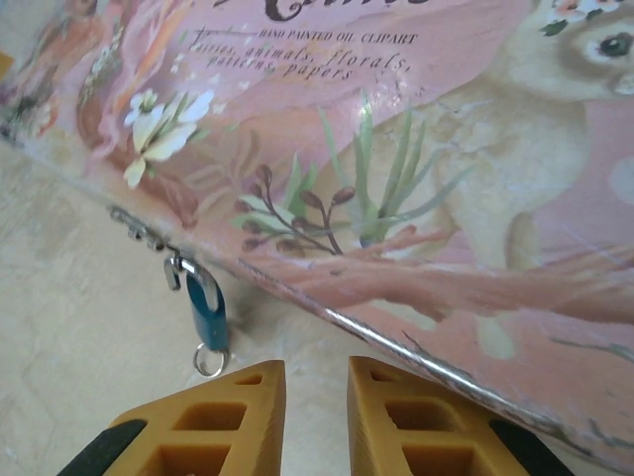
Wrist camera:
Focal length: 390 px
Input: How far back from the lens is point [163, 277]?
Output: 204 millimetres.
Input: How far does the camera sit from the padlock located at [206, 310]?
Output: 148 millimetres.
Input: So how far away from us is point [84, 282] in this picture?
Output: 231 millimetres.
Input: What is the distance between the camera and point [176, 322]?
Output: 190 millimetres.
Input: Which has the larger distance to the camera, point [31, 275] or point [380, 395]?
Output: Point [31, 275].
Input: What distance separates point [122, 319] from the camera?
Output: 206 millimetres.
